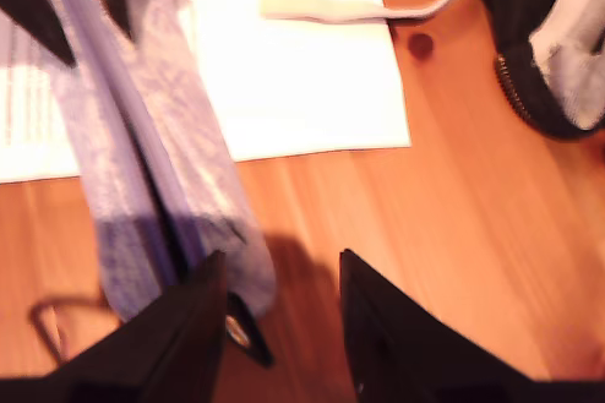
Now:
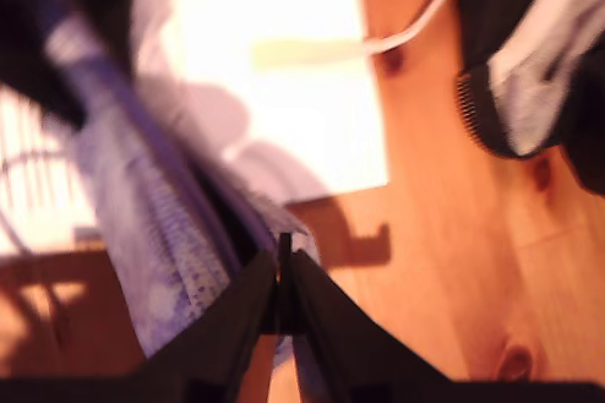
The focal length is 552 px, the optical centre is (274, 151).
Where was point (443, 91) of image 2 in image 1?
[482, 75]
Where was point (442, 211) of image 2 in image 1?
[499, 200]
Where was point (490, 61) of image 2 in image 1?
[531, 39]
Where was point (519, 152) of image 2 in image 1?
[580, 125]
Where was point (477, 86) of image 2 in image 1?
[519, 65]
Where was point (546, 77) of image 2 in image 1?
[594, 49]
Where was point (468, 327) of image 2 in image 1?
[551, 336]
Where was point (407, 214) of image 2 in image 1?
[457, 205]
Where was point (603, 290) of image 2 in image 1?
out of view
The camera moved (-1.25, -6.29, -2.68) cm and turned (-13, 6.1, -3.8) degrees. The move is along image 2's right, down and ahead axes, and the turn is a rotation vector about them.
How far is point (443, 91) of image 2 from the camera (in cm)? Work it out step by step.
In image 1: (482, 75)
Lens distortion: small
With the camera's turn undone = (482, 75) rotated by (13, -6.1, 3.8) degrees = (435, -41)
Shift in y = -41 - 91 = -132 px
Pixels from centre = -41 - 151 = -192 px
Depth = (focal length * move down - pixels from centre * move ahead) / shift = (552 * (-6.29) - (-192) * (-2.68)) / (-132) = (-3472.08 - 514.56) / (-132) = -3986.64 / (-132) = 30.2 cm
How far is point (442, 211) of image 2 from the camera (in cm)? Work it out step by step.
In image 1: (499, 200)
Lens distortion: small
With the camera's turn undone = (499, 200) rotated by (13, -6.1, 3.8) degrees = (434, 87)
Shift in y = 87 - 211 = -124 px
Pixels from centre = 87 - 151 = -64 px
Depth = (focal length * move down - pixels from centre * move ahead) / shift = (552 * (-6.29) - (-64) * (-2.68)) / (-124) = (-3472.08 - 171.52) / (-124) = -3643.6 / (-124) = 29.4 cm
